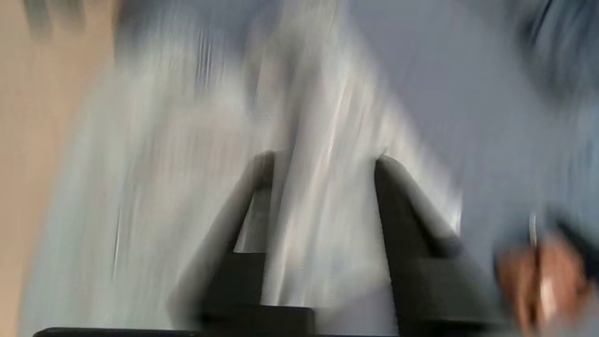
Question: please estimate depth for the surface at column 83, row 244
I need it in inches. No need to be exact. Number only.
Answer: 12

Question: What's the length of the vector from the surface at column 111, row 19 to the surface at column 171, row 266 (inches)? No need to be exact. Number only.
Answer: 11

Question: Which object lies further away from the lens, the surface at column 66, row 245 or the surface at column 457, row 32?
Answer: surface at column 457, row 32

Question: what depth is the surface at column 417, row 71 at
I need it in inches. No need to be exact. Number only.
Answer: 21

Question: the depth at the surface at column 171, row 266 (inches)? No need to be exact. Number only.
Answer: 13

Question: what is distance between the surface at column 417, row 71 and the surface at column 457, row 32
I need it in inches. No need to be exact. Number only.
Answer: 5

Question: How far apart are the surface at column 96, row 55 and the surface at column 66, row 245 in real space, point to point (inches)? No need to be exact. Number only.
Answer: 8

